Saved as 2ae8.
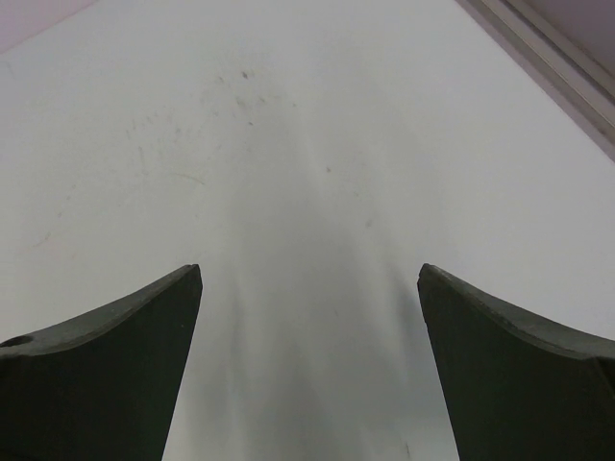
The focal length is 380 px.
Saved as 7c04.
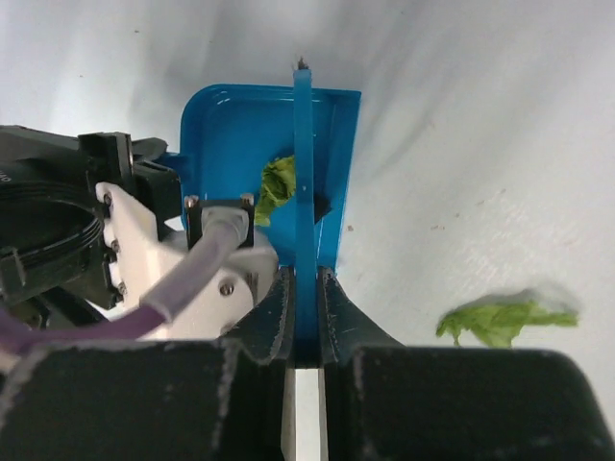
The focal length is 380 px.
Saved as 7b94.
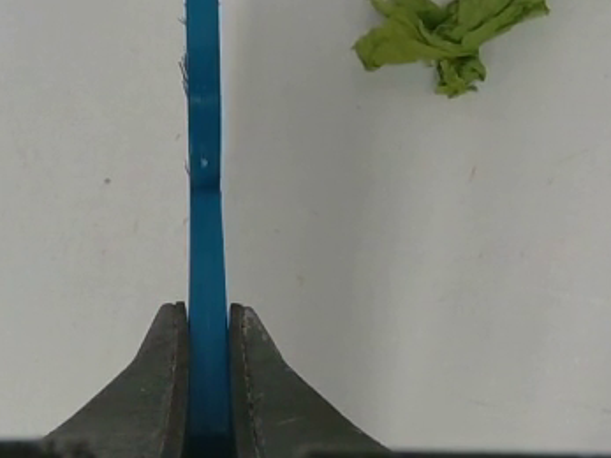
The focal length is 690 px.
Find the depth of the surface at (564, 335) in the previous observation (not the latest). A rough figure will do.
0.23 m.

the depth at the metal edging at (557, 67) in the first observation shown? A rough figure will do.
0.24 m, roughly.

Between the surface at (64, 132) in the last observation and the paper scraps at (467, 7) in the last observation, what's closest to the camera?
The paper scraps at (467, 7) in the last observation is nearer the lens.

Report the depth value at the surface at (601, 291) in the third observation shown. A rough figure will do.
Looks like 0.39 m.

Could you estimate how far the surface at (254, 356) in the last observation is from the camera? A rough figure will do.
Maybe 0.11 m.

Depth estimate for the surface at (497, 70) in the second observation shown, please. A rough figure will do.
It's roughly 0.20 m from the lens.

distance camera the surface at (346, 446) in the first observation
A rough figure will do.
Roughly 0.17 m from the viewpoint.

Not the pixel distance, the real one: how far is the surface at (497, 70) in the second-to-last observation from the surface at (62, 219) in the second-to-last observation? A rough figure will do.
About 0.23 m apart.

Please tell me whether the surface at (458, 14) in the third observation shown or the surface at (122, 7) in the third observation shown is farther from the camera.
Looks like the surface at (122, 7) in the third observation shown.

